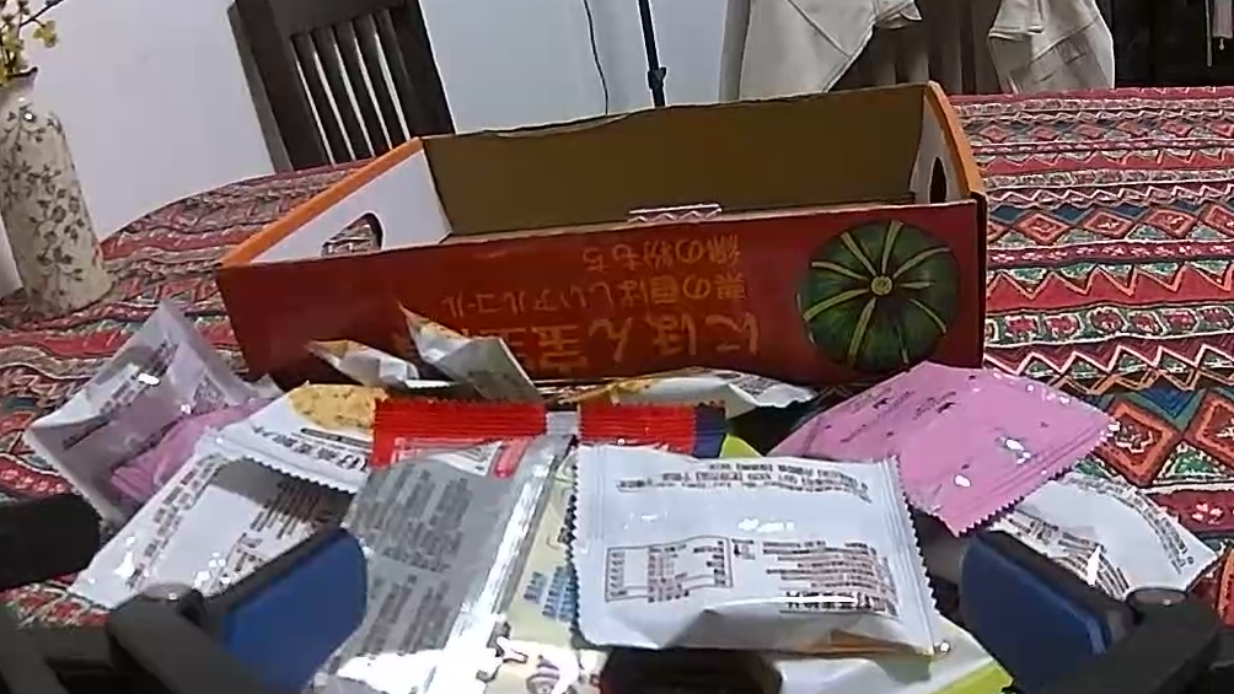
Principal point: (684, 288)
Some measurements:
> Estimate where the white packet is relative to the camera in 3D, returning x, y, z in cm with axes x forward, y right, z down.
(19.7, 1.8, 5.4)
